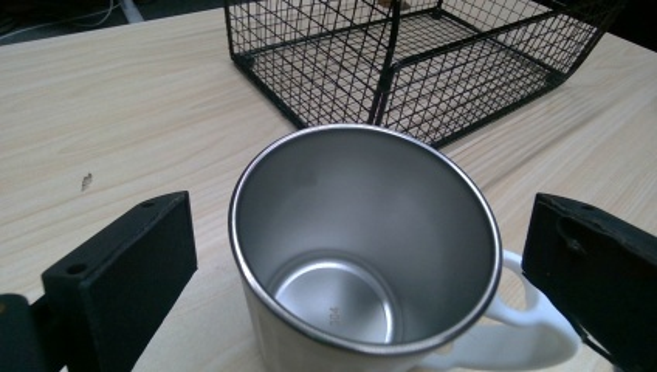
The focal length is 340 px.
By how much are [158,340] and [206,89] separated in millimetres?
217

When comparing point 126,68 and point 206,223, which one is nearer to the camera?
point 206,223

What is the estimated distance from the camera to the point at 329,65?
35.1 centimetres

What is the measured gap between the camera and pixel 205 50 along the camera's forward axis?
34.8 centimetres

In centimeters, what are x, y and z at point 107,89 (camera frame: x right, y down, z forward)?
(-19.2, -8.5, 29.1)

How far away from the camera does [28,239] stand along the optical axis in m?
0.193

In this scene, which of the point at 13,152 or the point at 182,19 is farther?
the point at 182,19

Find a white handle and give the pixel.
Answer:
(555, 332)

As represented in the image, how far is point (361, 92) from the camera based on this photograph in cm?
32.5

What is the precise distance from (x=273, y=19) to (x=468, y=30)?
0.860ft

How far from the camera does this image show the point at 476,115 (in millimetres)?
316

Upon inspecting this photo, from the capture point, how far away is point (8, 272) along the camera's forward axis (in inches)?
7.07

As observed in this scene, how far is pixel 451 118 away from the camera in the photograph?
0.304 metres

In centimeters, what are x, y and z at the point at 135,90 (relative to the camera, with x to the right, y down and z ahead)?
(-16.9, -8.4, 29.3)

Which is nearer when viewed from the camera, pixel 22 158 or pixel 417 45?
pixel 22 158

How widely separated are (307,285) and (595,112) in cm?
37.0

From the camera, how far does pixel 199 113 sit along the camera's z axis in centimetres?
28.1

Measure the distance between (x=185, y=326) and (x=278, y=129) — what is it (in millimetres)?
163
